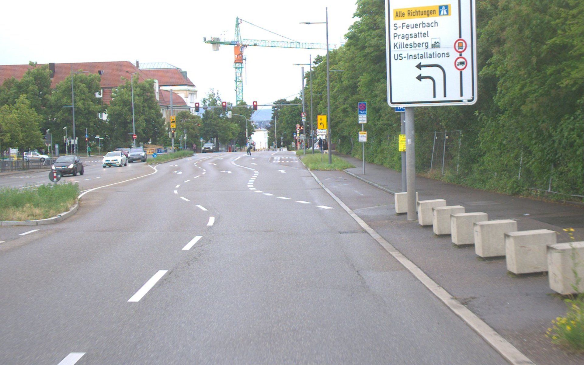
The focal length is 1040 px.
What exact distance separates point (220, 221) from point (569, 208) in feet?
24.6

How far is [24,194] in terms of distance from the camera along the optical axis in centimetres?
2723

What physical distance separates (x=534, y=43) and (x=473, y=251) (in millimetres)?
10356

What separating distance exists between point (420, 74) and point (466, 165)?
19.2 metres

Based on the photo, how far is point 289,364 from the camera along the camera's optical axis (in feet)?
25.0

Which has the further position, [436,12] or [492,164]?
[492,164]

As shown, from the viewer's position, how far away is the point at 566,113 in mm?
24345

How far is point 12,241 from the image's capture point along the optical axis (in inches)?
710

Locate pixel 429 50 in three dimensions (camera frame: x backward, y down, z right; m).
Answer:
(-21.52, -2.63, 2.87)

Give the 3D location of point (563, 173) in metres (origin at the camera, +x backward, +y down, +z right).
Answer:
(-25.34, -0.12, 6.66)

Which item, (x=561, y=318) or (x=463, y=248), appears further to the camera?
(x=463, y=248)

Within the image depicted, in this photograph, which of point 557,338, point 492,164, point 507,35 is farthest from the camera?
point 492,164

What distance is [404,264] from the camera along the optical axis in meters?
14.3

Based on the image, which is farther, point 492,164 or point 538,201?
point 492,164

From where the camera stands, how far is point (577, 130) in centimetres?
2194

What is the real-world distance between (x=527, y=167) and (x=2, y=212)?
14585 mm

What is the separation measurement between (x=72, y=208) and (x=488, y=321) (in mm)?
18234

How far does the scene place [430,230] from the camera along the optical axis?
19216mm

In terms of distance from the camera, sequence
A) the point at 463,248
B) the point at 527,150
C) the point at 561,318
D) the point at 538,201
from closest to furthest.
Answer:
the point at 561,318 → the point at 463,248 → the point at 538,201 → the point at 527,150

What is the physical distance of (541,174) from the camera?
94.5 ft

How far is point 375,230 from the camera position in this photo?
20.4 meters

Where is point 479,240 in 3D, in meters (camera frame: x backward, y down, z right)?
(-16.00, 0.94, 2.91)

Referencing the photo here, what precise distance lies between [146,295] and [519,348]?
15.1 feet
